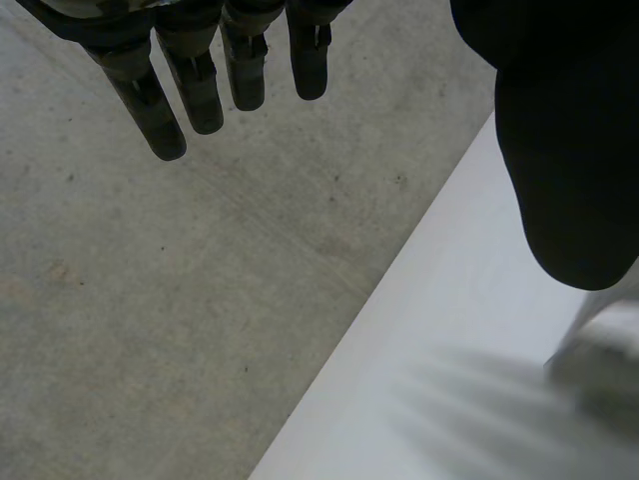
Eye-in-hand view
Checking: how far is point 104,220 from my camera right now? 592 millimeters.
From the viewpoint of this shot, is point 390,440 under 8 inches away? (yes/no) No.
